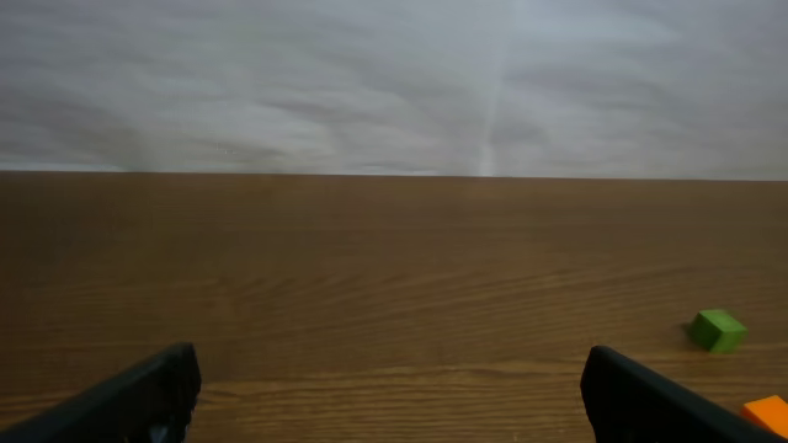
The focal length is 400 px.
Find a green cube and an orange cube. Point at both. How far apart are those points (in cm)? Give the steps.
Green cube: at (718, 332), depth ≈ 34.8 cm
Orange cube: at (765, 411), depth ≈ 29.6 cm
Offset in the image plane ≈ 4.5 cm
Depth offset = 34.8 - 29.6 = 5.2 cm
Distance = √(offset in the image plane² + depth offset²) = √(4.5² + 5.2²) = 6.9 cm
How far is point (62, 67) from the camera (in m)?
0.53
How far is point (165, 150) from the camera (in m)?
0.60
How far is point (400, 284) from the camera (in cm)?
41.0
